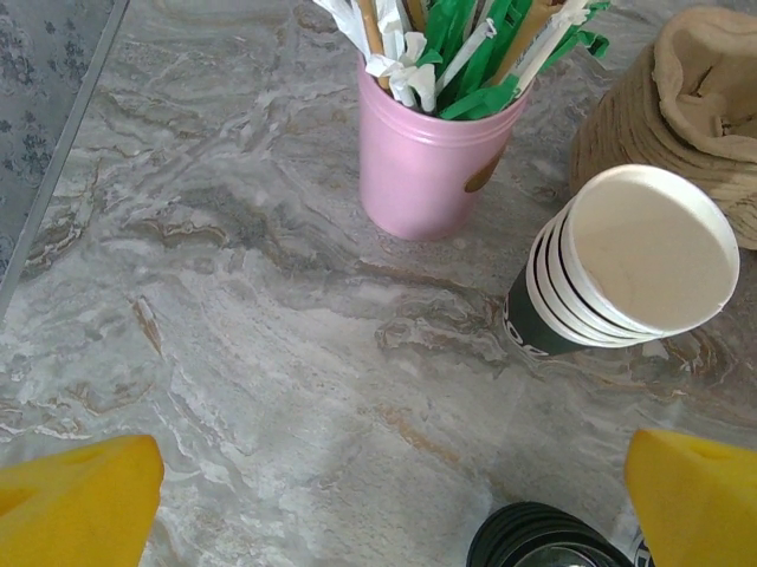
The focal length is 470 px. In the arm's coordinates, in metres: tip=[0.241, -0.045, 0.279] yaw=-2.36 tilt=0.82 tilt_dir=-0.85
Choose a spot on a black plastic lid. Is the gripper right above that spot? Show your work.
Black plastic lid: pixel (526, 534)
Where the gripper would land: (371, 462)
Error right in the picture: about 0.087 m
Error up in the picture: about -0.040 m
Picture right, in the arm's axes = (cos(yaw), sin(yaw)) = (cos(-2.36), sin(-2.36)) = (-0.710, -0.704)
Picture up, in the arm's axes = (-sin(yaw), cos(yaw)) = (0.704, -0.710)
Move = error right * picture right + error up * picture up = 0.087 * (-0.710, -0.704) + (-0.040) * (0.704, -0.710) = (-0.090, -0.033) m
Goal = tip + move = (0.241, -0.045) + (-0.090, -0.033) = (0.151, -0.078) m
Distance to move = sqrt((-0.090)^2 + (-0.033)^2) = 0.096 m
Lined up (within 0.02 m)? 0.096 >= 0.02, so no
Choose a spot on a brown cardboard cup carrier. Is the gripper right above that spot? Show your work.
Brown cardboard cup carrier: pixel (679, 115)
Where the gripper would land: (371, 462)
Error right in the picture: about 0.171 m
Error up in the picture: about 0.182 m
Picture right, in the arm's axes = (cos(yaw), sin(yaw)) = (cos(-2.36), sin(-2.36)) = (-0.710, -0.704)
Picture up, in the arm's axes = (-sin(yaw), cos(yaw)) = (0.704, -0.710)
Move = error right * picture right + error up * picture up = 0.171 * (-0.710, -0.704) + 0.182 * (0.704, -0.710) = (0.007, -0.250) m
Goal = tip + move = (0.241, -0.045) + (0.007, -0.250) = (0.248, -0.295) m
Distance to move = sqrt(0.007^2 + (-0.250)^2) = 0.250 m
Lined up (within 0.02 m)? 0.250 >= 0.02, so no
